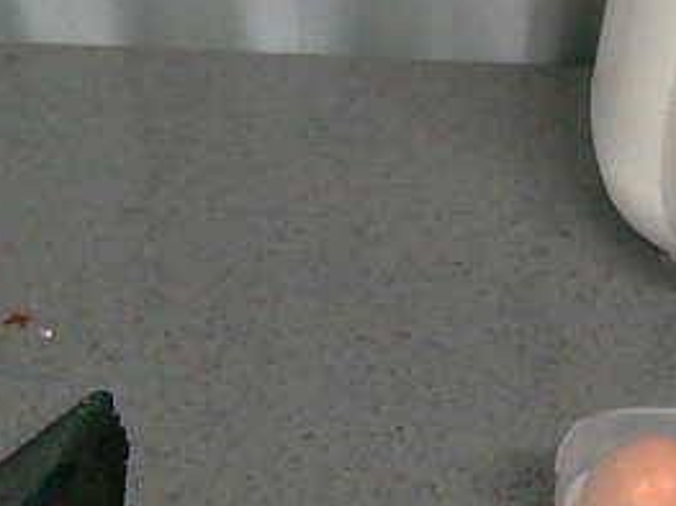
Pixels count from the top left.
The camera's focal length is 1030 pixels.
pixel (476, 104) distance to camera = 25.5in
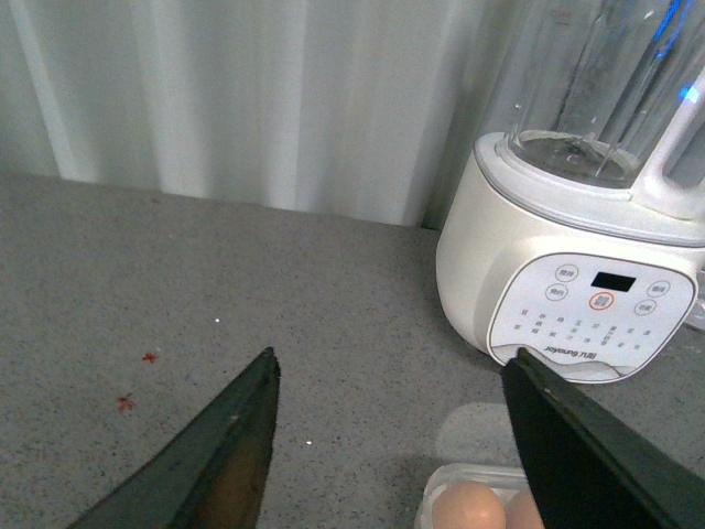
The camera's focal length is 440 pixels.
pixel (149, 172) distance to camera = 23.9in
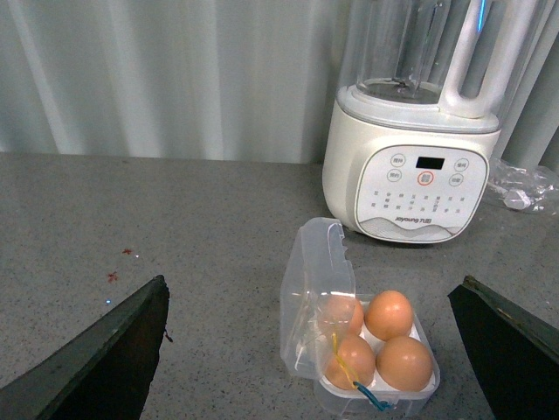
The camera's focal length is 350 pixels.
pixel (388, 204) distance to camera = 17.1in
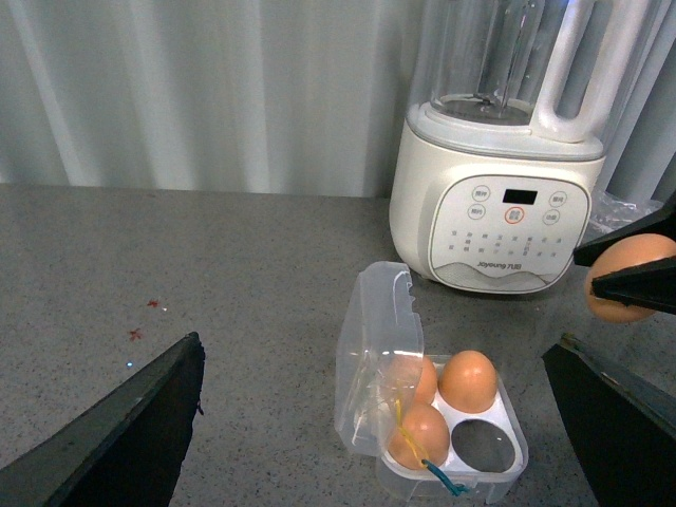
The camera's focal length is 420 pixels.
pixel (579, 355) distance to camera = 3.5in
